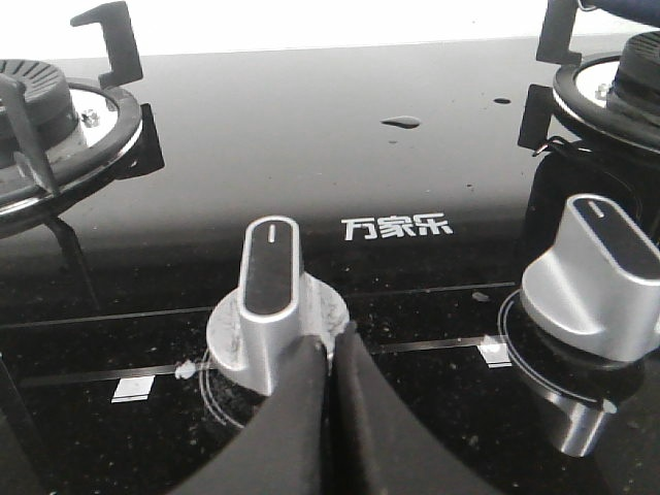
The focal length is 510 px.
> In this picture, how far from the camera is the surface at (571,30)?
34 centimeters
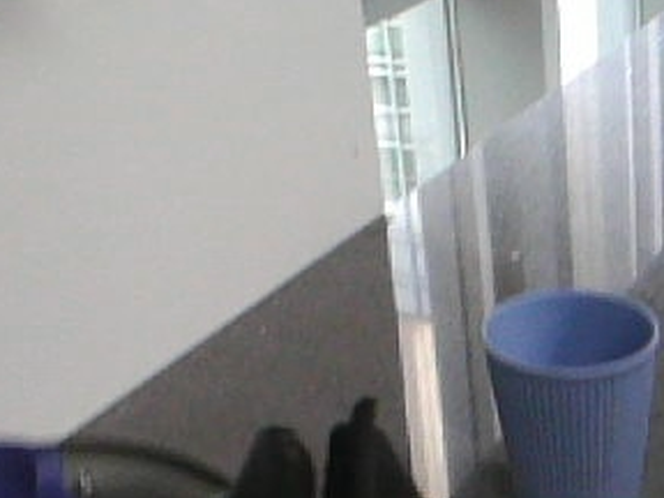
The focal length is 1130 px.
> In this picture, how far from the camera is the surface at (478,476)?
62 centimeters
